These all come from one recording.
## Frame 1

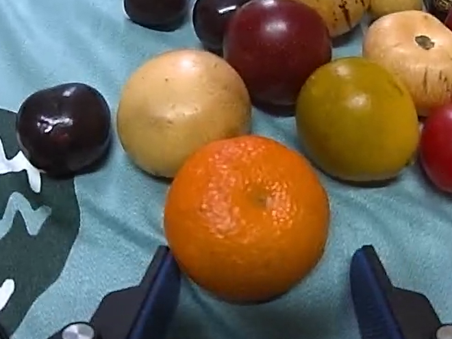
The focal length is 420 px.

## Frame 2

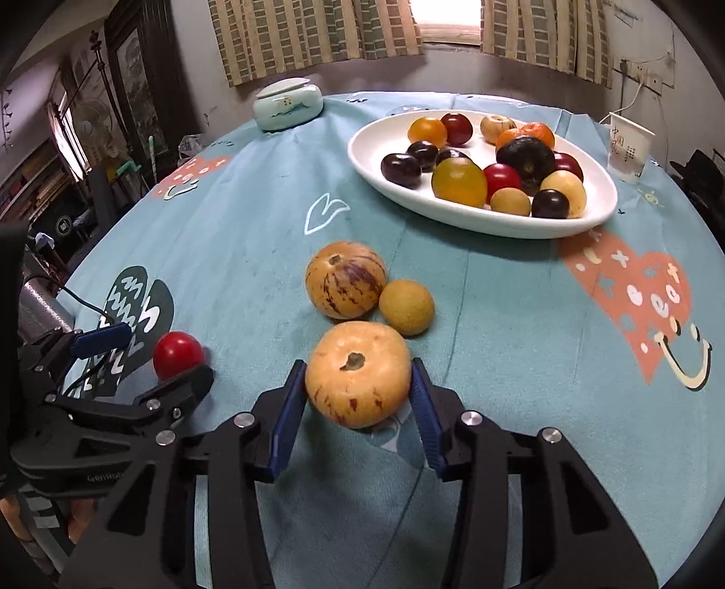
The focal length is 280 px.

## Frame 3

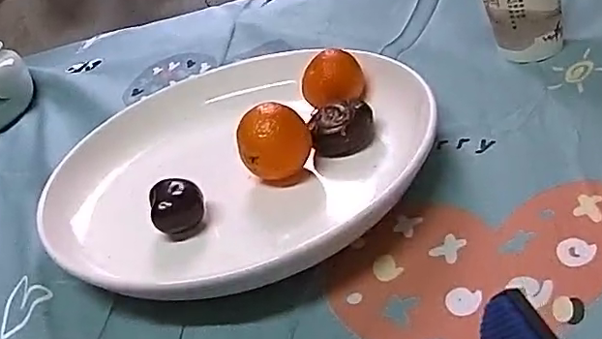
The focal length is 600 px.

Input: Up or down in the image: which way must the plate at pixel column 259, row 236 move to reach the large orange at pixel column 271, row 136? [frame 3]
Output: up
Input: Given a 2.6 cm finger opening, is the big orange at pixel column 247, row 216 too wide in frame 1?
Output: yes
